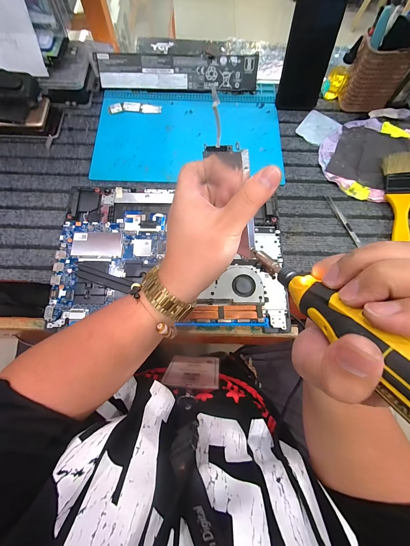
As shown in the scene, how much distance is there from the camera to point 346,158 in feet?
1.54

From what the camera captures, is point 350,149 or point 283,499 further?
point 350,149

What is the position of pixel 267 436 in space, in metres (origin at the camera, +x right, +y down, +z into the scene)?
(0.088, 0.229, 0.359)

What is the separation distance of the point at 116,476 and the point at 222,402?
18.9 cm

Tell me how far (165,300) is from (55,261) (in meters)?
0.25

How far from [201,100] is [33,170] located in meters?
0.35

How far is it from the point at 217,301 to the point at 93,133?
0.40m

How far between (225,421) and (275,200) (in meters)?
0.36

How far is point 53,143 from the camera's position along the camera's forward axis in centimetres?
47.1

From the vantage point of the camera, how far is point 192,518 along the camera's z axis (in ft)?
0.71

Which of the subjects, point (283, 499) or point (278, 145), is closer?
point (283, 499)

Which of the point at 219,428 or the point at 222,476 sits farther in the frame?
the point at 219,428

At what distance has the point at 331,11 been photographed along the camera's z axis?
417mm

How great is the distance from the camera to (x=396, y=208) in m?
0.42

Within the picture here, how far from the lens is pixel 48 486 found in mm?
187

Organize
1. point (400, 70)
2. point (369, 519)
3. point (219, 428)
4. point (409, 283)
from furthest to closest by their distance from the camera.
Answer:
point (400, 70) → point (219, 428) → point (369, 519) → point (409, 283)

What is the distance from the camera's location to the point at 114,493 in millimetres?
202

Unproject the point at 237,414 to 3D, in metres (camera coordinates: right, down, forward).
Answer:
(0.046, 0.203, 0.366)

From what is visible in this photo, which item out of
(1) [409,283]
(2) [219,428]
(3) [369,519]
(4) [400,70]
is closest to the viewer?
(1) [409,283]

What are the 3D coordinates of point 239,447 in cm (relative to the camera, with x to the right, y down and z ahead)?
(4.4, 22.3, 32.6)

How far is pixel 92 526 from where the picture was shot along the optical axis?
0.18 metres

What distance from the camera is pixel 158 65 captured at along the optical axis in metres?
0.49

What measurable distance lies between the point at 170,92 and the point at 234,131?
164mm
